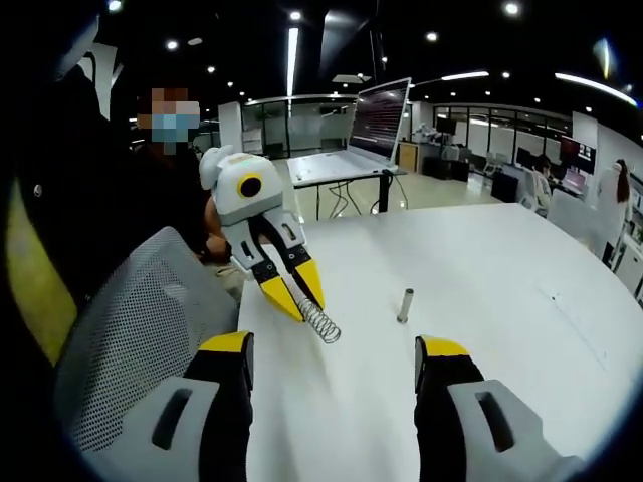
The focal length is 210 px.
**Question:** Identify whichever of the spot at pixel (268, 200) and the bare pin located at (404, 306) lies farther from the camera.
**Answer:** the bare pin located at (404, 306)

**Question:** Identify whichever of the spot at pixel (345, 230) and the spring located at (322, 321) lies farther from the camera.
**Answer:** the spot at pixel (345, 230)

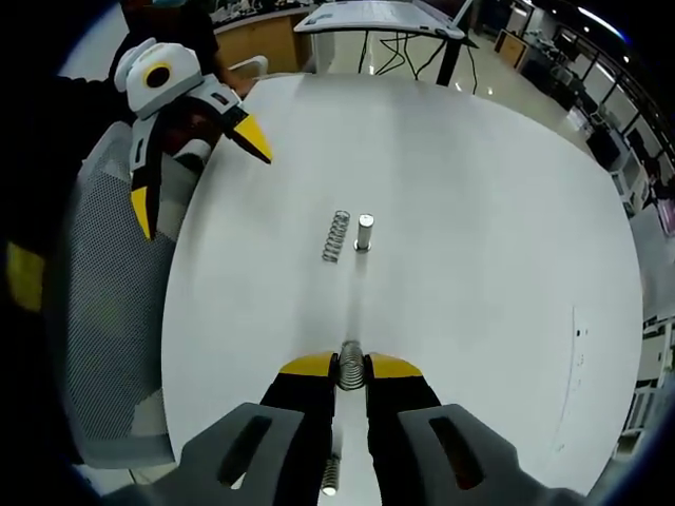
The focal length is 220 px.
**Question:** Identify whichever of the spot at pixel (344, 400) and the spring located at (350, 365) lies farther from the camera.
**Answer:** the spot at pixel (344, 400)

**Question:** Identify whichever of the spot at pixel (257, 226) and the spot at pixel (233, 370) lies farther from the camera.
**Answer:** the spot at pixel (257, 226)

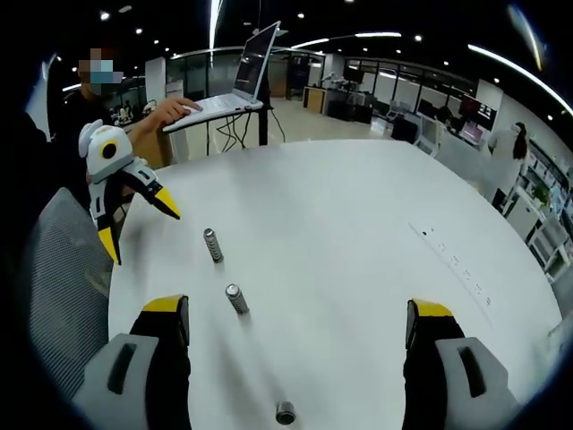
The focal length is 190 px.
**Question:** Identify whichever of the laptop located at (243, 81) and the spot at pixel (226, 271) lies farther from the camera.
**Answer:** the laptop located at (243, 81)

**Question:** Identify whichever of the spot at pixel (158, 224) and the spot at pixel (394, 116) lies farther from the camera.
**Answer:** the spot at pixel (394, 116)

